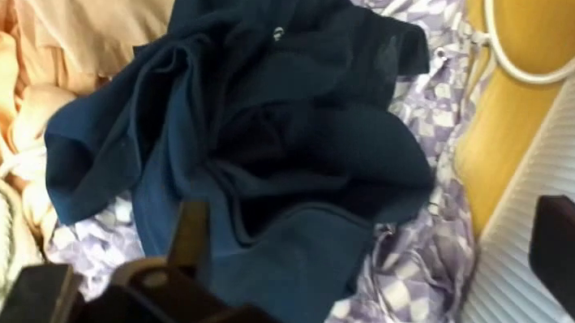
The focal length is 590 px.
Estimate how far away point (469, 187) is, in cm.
40.0
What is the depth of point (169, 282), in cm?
11.4
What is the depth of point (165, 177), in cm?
28.5
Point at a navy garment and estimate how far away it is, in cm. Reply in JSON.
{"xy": [241, 122], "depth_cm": 31.5}
